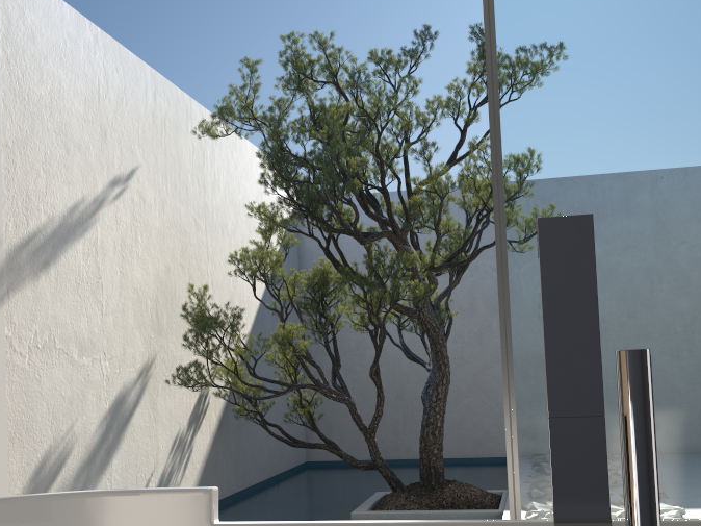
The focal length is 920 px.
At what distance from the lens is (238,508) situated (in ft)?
21.9

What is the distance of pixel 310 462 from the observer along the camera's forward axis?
947 cm

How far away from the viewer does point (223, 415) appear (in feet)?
23.2

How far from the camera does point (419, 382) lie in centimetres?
932

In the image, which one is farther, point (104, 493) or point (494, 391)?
point (494, 391)

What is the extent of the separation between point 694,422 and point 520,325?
700 mm

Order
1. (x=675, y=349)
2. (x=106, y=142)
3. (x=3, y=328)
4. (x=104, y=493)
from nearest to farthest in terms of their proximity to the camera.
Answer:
(x=104, y=493)
(x=675, y=349)
(x=3, y=328)
(x=106, y=142)

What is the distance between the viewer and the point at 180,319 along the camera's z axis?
6.36 metres

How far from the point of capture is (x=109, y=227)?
5389mm

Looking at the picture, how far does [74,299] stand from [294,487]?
137 inches

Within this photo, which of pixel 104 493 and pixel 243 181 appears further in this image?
pixel 243 181

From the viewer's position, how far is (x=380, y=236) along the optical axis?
6.00 m

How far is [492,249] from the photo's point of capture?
932cm

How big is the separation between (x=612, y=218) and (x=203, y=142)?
4292mm

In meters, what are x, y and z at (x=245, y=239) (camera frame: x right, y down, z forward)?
(-0.90, -0.20, 7.96)

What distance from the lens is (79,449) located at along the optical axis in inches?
190

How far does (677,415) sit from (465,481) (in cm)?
460

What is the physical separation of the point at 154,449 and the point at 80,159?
1883mm

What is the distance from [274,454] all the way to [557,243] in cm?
769

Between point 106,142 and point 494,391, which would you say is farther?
point 494,391

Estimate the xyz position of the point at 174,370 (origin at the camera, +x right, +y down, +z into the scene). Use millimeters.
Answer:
(-1192, 725, 6176)

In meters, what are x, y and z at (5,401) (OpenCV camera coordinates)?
(-1.59, 0.64, 4.19)

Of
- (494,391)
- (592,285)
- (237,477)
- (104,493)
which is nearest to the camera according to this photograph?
(592,285)
